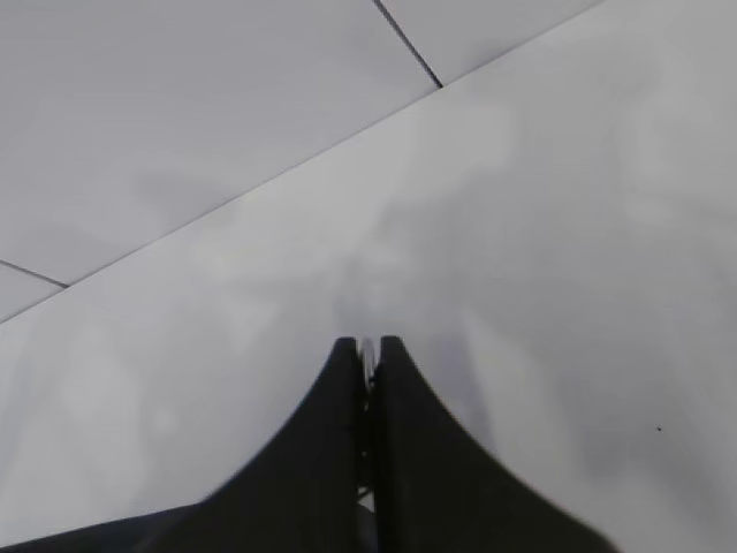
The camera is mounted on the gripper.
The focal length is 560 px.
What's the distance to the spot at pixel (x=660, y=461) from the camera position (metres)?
0.231 metres
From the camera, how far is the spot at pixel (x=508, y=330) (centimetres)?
29.3 centimetres
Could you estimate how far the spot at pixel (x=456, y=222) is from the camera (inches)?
13.4 inches
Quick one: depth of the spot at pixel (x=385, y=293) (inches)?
13.8 inches
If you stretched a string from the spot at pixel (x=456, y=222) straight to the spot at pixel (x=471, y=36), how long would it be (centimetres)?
12.1 centimetres
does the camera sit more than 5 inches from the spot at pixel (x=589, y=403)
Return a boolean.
True
